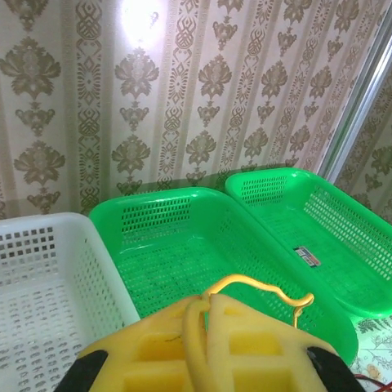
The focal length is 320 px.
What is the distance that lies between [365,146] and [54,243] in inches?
28.92

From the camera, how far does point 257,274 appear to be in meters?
0.52

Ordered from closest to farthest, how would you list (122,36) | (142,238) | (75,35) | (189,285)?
1. (75,35)
2. (122,36)
3. (189,285)
4. (142,238)

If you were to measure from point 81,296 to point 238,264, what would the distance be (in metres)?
0.26

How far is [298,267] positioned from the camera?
1.531 ft

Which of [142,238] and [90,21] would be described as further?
[142,238]

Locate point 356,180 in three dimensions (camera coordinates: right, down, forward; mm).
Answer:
(420, -41, 822)

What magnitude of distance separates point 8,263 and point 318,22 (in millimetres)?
662

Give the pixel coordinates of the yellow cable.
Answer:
(264, 282)

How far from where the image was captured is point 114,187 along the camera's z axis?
1.839 feet

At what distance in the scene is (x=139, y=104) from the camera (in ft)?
1.63

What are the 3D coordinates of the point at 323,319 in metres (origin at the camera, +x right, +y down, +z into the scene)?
(0.171, 0.167, 0.423)

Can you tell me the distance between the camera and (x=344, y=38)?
25.45 inches

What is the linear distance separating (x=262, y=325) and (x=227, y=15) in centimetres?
52.2

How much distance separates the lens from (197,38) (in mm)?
488

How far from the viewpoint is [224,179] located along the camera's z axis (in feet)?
2.28

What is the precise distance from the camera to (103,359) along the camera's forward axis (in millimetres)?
62

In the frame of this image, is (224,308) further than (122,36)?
No
